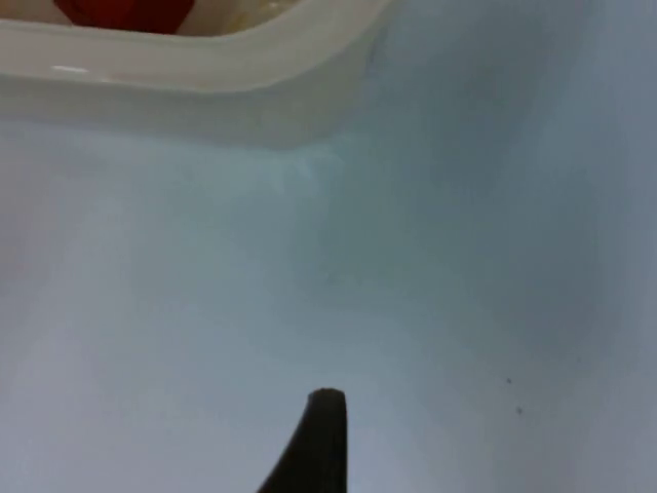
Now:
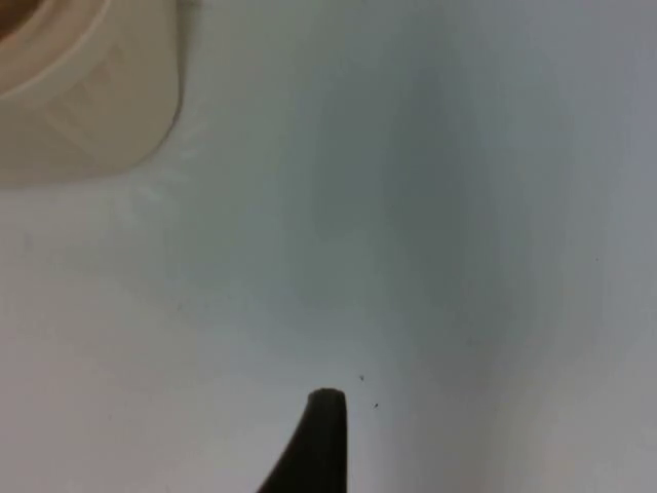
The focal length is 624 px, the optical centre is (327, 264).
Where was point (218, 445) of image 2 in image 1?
[357, 421]
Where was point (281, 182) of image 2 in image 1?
[463, 160]
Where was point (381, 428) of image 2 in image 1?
[531, 438]
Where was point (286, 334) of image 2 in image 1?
[445, 321]
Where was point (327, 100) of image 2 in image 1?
[528, 79]
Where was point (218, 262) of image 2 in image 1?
[383, 234]
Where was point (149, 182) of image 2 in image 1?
[324, 138]
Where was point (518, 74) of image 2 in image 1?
out of view
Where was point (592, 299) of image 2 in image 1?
out of view
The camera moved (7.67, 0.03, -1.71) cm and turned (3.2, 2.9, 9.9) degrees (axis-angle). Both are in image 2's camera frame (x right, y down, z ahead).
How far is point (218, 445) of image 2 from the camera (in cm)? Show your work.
Same point in image 1: (357, 421)
Lens distortion: small
Corrected for the turn = (357, 421) rotated by (-3.2, -2.9, -9.9) degrees = (356, 453)
Disparity in x = 356 - 218 = 138 px
Pixels from centre = 356 - 327 = 29 px
Depth = (focal length * move right - pixels from centre * move ahead) / disparity = (624 * 7.67 - 29 * (-1.71)) / 138 = (4786.08 - (-49.59)) / 138 = 4835.67 / 138 = 35.0 cm
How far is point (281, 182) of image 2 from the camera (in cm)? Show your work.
Same point in image 1: (463, 160)
Lens distortion: small
Corrected for the turn = (463, 160) rotated by (-3.2, -2.9, -9.9) degrees = (413, 177)
Disparity in x = 413 - 281 = 132 px
Pixels from centre = 413 - 327 = 86 px
Depth = (focal length * move right - pixels from centre * move ahead) / disparity = (624 * 7.67 - 86 * (-1.71)) / 132 = (4786.08 - (-147.06)) / 132 = 4933.14 / 132 = 37.4 cm
